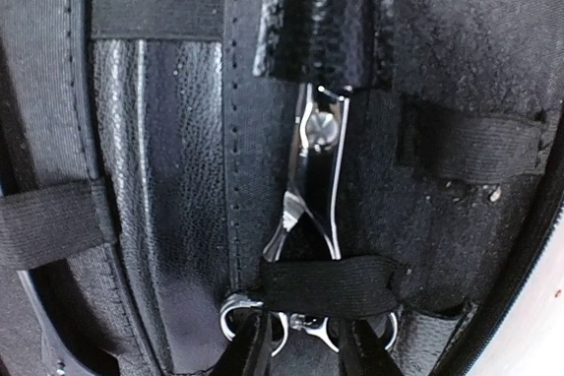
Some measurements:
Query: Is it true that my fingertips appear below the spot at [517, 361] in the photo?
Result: No.
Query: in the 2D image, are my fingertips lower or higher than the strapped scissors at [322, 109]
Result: Lower.
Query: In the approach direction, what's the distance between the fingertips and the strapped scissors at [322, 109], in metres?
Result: Approximately 0.010 m.
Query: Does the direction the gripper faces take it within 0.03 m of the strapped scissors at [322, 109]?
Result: no
